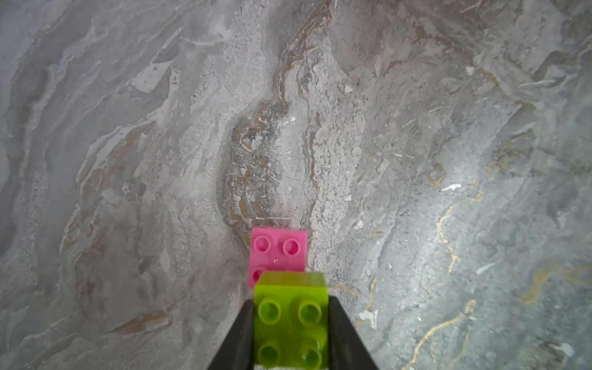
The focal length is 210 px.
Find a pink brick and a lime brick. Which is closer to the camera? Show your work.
Pink brick: at (278, 245), depth ≈ 10.8 cm
Lime brick: at (290, 335), depth ≈ 8.1 cm
Comparison: 8.1 < 10.8
Closer to the camera: lime brick
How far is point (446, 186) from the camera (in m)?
0.146
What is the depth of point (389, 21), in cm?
15.7
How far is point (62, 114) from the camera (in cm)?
17.7
